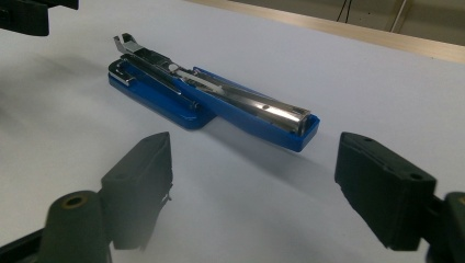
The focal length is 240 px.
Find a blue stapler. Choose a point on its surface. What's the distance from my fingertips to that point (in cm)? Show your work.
Where the fingertips would meet: at (251, 145), depth ≈ 11.2 cm
Blue stapler: at (189, 95), depth ≈ 18.7 cm
Ahead = object depth - fingertip depth = 18.7 - 11.2 = 7.5 cm
Right of the fingertips ≈ -4.3 cm
Down from the fingertips ≈ -3.4 cm
Distance = sqrt(ahead^2 + right^2 + down^2) = sqrt(7.5^2 + (-4.3)^2 + (-3.4)^2) = 9.3 cm
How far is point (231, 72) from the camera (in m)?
0.252
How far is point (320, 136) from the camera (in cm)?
18.1
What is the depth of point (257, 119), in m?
0.149
